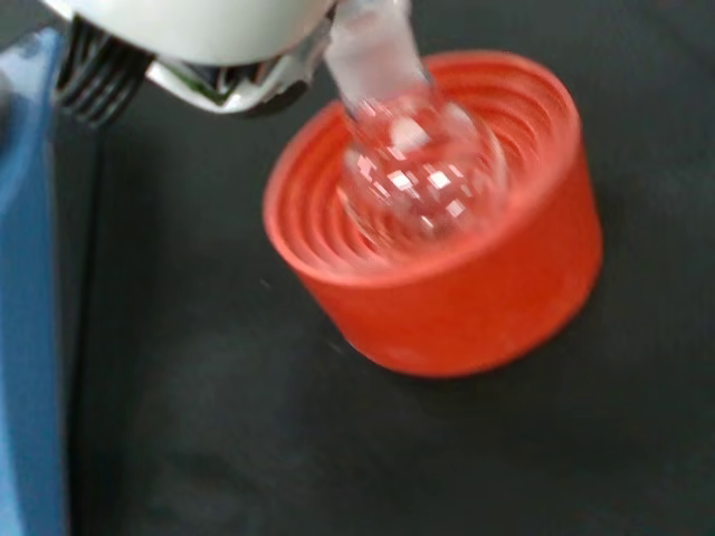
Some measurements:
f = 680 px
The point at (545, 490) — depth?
Roughly 7.1 inches

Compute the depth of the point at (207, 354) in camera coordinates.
Roughly 10.0 inches

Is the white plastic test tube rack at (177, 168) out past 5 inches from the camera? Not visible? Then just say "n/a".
n/a

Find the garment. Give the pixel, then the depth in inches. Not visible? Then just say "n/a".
n/a

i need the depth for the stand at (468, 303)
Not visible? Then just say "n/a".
Roughly 7.1 inches

